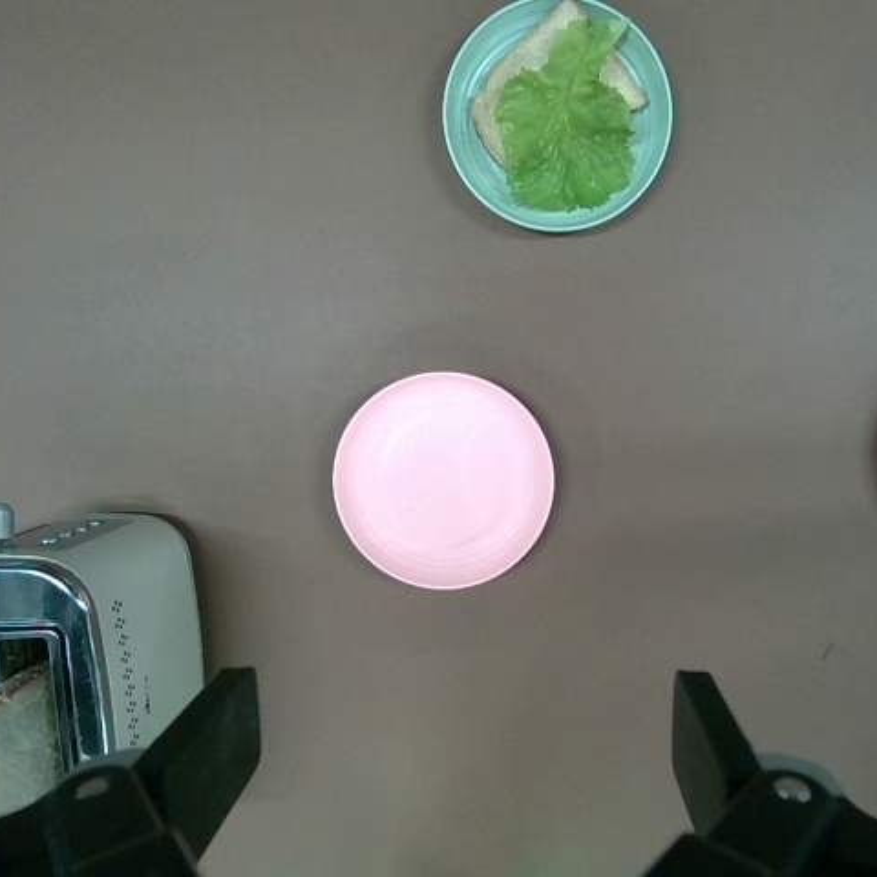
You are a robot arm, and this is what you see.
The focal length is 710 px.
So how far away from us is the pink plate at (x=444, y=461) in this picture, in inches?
25.8 inches from the camera.
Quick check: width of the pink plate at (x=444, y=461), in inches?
It measures about 7.9 inches.
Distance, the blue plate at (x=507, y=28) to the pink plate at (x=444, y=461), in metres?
Estimated: 0.384 metres.
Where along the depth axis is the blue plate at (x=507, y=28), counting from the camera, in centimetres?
That's 61.0 centimetres.
